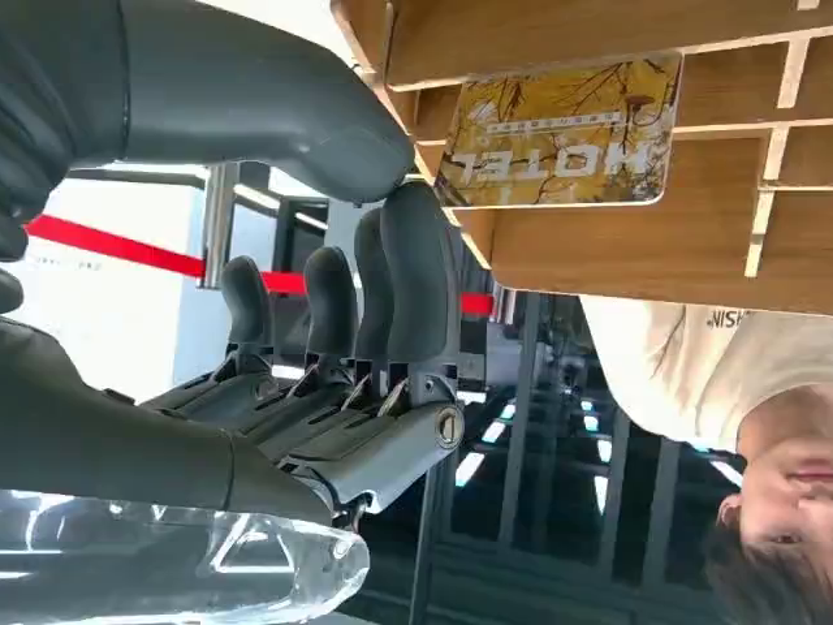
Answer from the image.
Would the card make it through a 4 cm-wide passage? (Y/N) N
